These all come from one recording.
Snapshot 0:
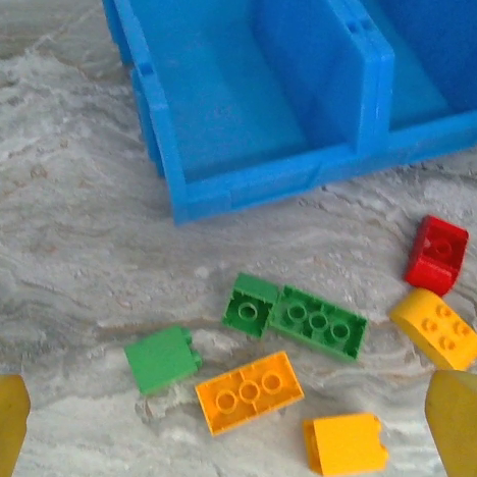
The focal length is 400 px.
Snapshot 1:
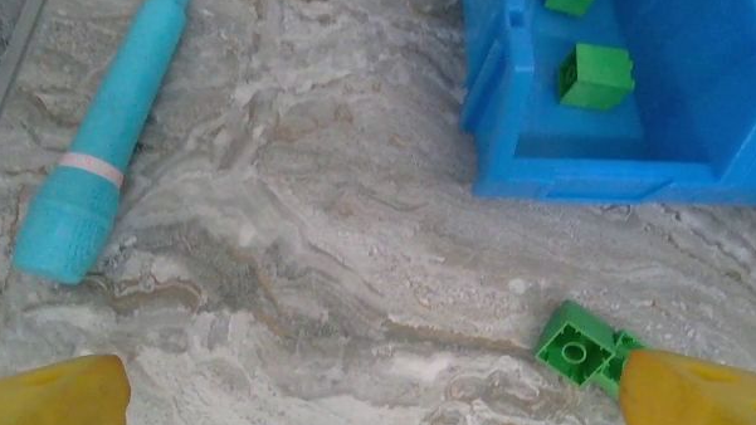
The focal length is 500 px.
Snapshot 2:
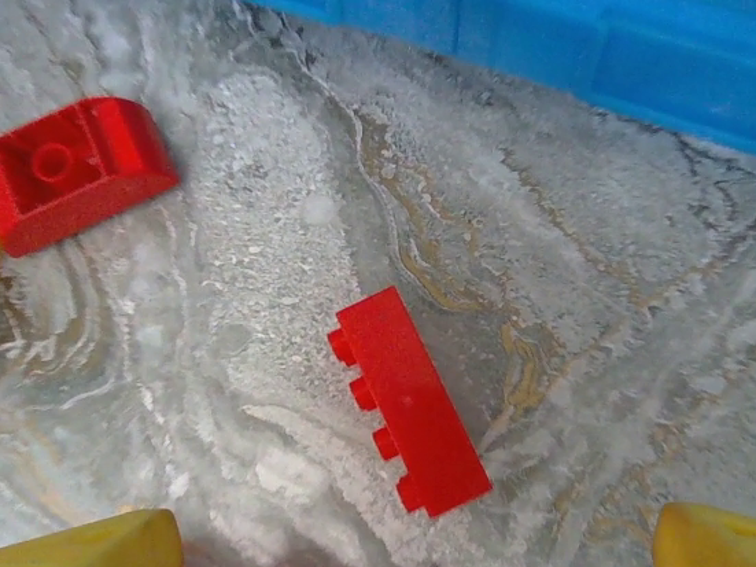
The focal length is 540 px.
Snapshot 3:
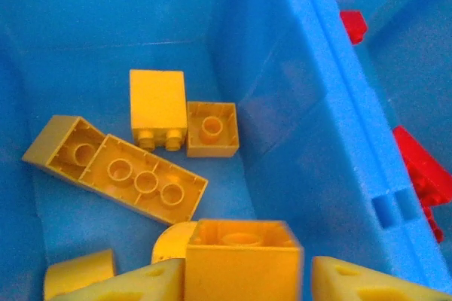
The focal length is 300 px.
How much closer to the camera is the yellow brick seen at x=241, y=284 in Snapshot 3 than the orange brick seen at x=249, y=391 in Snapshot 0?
183 millimeters.
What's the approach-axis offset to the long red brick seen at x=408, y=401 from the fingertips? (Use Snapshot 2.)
59 millimeters.
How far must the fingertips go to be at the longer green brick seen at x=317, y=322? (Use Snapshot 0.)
205 millimeters.
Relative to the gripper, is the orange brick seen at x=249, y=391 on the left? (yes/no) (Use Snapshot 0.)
No.
